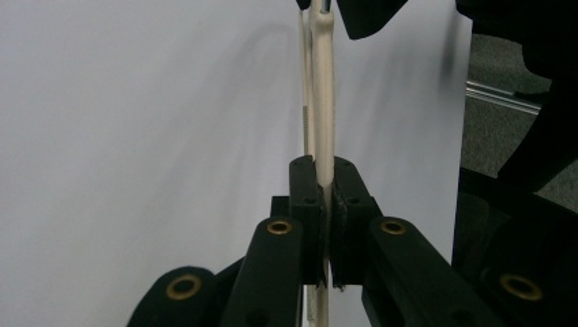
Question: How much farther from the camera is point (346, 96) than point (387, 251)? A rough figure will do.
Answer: around 20 centimetres

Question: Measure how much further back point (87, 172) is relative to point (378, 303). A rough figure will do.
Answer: around 15 centimetres

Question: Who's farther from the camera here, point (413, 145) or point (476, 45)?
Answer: point (476, 45)

